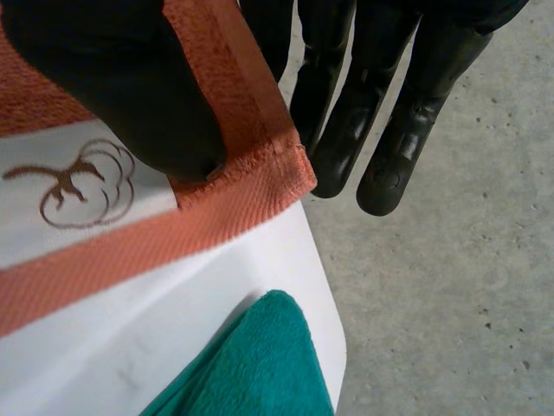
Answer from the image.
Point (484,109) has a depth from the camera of 430mm.
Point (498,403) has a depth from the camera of 506mm.
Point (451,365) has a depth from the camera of 517mm.
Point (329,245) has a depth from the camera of 540mm.
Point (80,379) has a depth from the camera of 153mm.
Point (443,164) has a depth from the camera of 460mm.
